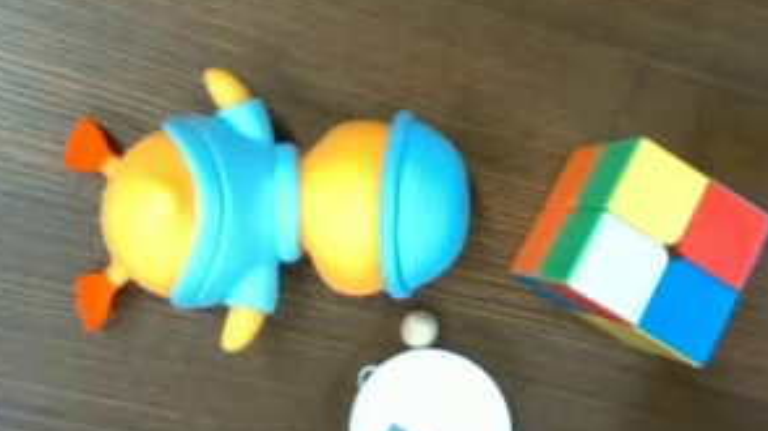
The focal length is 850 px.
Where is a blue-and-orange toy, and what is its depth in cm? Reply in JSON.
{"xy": [218, 210], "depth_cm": 22.1}
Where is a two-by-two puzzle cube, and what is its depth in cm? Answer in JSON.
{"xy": [646, 241], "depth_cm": 24.3}
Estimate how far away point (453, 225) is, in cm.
24.0
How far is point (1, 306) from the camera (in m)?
0.254
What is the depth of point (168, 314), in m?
0.264
